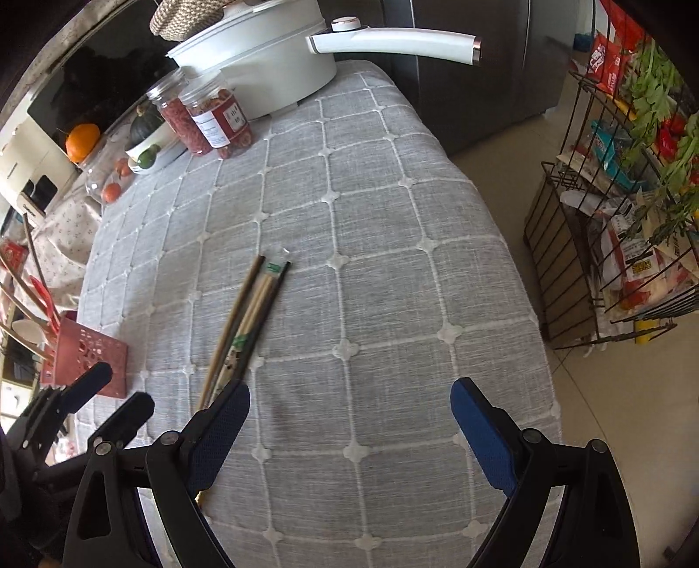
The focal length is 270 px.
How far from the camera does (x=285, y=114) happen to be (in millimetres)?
295

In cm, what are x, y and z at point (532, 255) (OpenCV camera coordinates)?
(38.9, -11.2, 47.6)

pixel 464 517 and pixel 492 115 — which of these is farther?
pixel 492 115

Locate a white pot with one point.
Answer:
(271, 53)

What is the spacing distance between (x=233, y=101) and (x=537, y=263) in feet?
1.842

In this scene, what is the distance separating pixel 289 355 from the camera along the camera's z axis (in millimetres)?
190

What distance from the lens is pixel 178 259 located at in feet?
0.816

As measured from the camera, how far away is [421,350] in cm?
17.2

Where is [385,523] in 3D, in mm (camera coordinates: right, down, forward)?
(22, 141, 133)

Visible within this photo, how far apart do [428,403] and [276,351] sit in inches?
4.48

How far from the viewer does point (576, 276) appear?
11.01 inches

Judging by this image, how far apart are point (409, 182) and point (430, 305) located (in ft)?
0.381

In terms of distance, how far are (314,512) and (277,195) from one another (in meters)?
0.277

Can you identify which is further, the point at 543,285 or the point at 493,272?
the point at 543,285

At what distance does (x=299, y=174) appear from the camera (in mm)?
249

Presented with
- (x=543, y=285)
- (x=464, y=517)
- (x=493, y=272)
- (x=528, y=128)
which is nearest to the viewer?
(x=464, y=517)

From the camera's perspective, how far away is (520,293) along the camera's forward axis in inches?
6.72

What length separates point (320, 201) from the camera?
231mm
